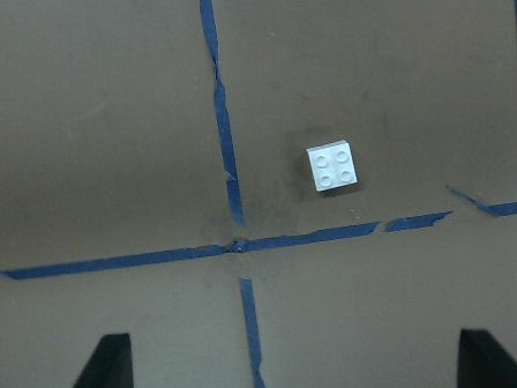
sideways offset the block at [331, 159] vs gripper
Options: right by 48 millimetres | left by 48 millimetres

right by 48 millimetres

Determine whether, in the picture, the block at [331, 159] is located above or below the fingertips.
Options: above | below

above

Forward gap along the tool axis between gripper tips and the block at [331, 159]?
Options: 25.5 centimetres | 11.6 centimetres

25.5 centimetres

